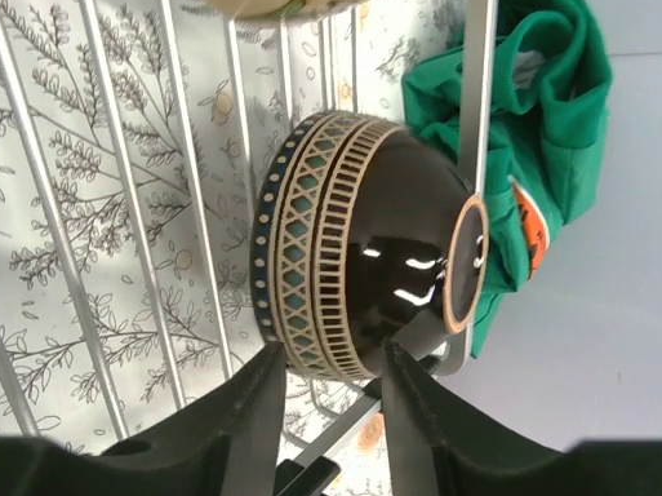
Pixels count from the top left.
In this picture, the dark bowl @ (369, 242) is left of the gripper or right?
right
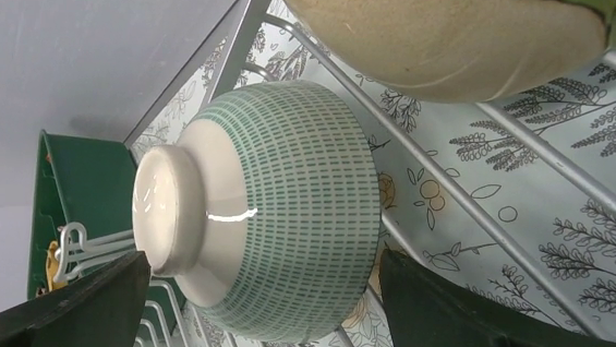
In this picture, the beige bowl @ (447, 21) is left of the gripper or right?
right
